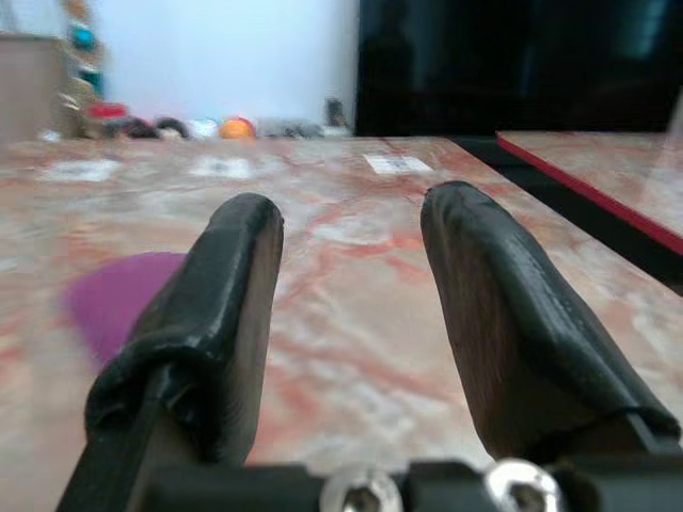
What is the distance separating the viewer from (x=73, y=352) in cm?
29.2

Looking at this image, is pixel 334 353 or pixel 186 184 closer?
pixel 334 353

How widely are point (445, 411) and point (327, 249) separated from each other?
0.223 metres

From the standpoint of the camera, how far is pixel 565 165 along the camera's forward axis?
718mm

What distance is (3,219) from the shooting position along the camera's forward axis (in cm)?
48.7

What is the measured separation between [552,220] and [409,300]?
0.280 meters

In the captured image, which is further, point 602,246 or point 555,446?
point 602,246

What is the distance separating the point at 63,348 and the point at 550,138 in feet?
3.054

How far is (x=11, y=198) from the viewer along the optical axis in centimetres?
54.6

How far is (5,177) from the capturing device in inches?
24.64

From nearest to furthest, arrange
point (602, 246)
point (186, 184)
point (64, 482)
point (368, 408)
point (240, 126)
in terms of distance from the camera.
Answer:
point (64, 482), point (368, 408), point (602, 246), point (186, 184), point (240, 126)

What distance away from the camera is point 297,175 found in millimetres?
667

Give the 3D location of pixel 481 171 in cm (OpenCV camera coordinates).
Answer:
(23.9, -13.6, 72.8)

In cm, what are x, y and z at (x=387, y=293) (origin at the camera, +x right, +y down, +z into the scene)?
(4.0, 3.6, 36.8)

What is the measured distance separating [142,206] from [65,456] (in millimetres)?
367

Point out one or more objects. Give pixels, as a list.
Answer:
- cup (118, 301)

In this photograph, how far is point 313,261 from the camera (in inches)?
16.32

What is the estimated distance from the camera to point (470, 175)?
2.287 feet
